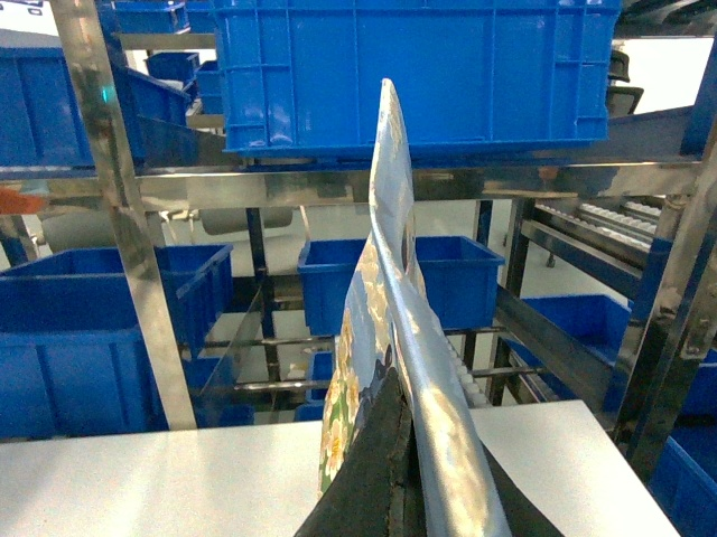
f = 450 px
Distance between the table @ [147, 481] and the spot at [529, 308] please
~83.2cm.
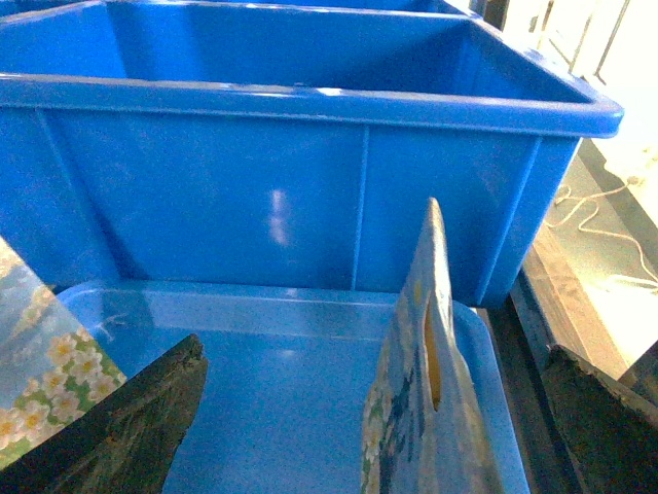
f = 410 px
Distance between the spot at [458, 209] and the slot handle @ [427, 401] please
~17.0cm.
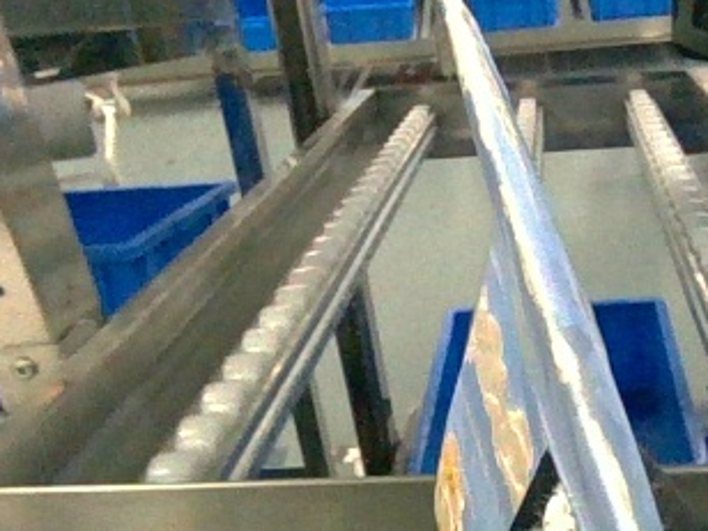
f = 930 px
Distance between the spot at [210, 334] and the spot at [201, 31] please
~53.5cm.
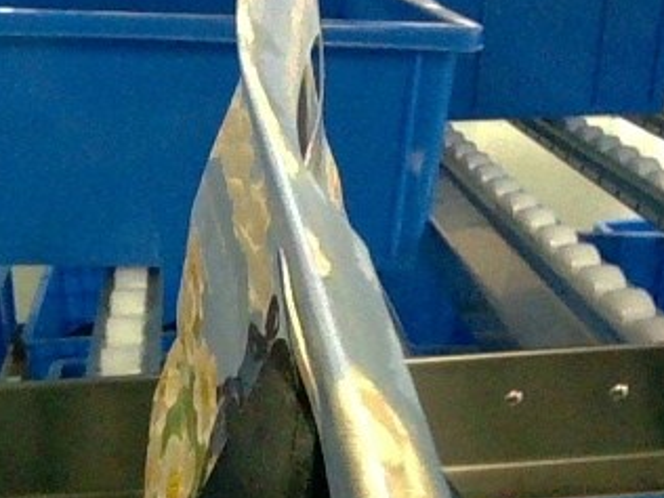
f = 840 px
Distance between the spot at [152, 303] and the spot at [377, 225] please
~15.6cm.
